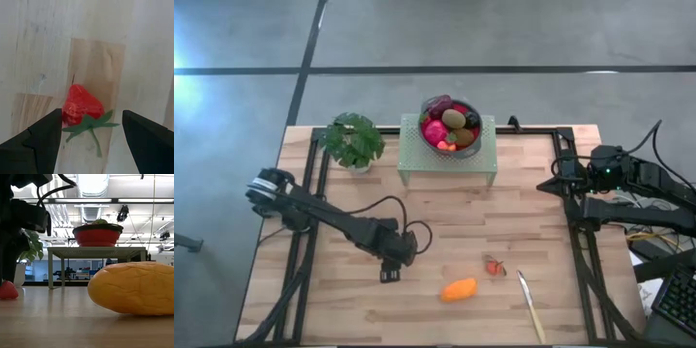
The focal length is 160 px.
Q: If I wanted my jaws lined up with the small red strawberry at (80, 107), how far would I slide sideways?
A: Left: 0.9cm
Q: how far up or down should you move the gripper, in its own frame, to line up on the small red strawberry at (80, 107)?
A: Up: 0.8cm
